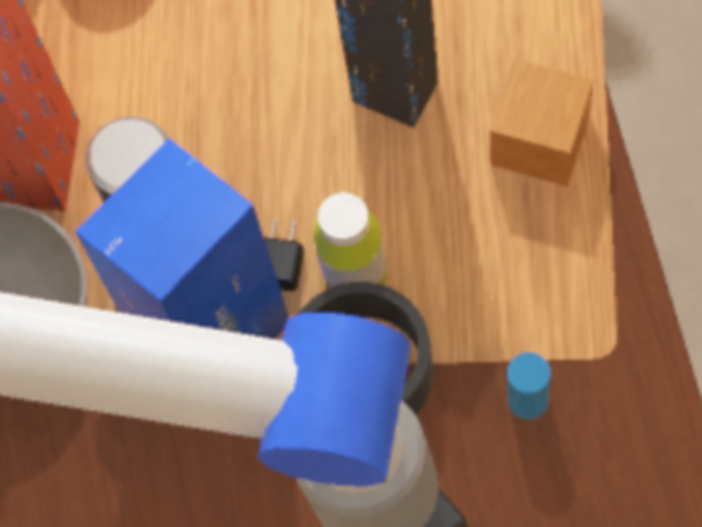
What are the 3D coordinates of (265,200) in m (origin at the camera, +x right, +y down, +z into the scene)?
(-0.057, -0.043, 1.358)

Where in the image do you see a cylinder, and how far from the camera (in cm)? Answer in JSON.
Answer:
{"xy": [528, 384], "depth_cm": 123.6}

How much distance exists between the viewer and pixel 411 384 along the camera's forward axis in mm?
1252

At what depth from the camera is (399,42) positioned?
1.256 m

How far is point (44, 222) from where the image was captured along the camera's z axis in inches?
51.71

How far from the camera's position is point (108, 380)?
0.837 meters

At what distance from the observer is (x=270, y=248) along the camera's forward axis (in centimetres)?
132.5

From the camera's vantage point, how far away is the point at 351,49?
51.26 inches

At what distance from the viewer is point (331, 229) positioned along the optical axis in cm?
123.8

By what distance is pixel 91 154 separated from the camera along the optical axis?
123.1 centimetres

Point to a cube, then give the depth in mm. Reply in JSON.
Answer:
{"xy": [540, 122], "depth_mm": 1303}
